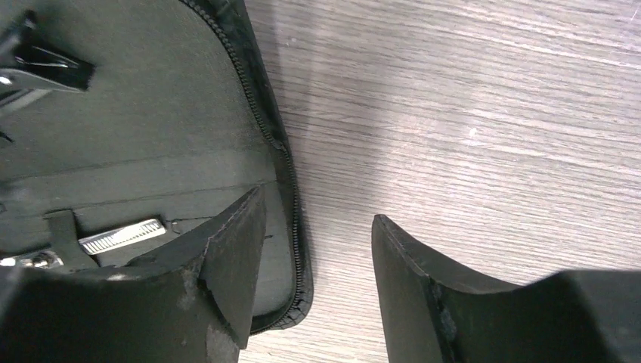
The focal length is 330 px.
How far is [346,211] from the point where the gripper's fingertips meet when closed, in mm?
29

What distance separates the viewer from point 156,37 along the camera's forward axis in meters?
0.125

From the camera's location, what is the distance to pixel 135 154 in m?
0.153

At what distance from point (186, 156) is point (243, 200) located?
3.8 centimetres

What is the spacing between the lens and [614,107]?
149mm

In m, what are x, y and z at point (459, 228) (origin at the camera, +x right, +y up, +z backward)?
(0.074, -0.025, -0.174)

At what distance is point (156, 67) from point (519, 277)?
0.212 metres

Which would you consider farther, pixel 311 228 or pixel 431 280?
pixel 311 228

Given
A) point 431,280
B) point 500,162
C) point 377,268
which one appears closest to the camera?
point 431,280

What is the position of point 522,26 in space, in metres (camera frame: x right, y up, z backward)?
(0.086, 0.067, -0.139)

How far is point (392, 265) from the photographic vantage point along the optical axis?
9.8 centimetres

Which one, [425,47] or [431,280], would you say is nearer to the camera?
[431,280]

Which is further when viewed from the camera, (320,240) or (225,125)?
(320,240)

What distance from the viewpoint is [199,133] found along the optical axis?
14.6 cm

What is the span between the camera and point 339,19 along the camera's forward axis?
14.0 cm

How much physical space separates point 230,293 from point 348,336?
0.136 m

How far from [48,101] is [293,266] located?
0.441ft

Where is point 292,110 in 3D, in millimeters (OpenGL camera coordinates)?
(-14, 34, -155)

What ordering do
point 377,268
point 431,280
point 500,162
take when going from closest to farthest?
point 431,280 < point 377,268 < point 500,162

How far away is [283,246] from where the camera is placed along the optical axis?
0.574 ft

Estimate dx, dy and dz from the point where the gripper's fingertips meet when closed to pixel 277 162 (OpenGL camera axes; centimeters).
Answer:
(-1.8, 2.6, -0.2)

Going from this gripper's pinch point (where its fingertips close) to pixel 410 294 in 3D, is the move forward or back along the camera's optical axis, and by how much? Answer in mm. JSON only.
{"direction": "back", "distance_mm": 71}

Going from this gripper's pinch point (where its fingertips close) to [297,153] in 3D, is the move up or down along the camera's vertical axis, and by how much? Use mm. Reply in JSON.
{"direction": "up", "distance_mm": 32}

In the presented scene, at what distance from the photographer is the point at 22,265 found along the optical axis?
0.179 meters

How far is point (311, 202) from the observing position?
0.565 feet

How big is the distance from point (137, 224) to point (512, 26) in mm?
202

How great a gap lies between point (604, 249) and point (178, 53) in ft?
0.763
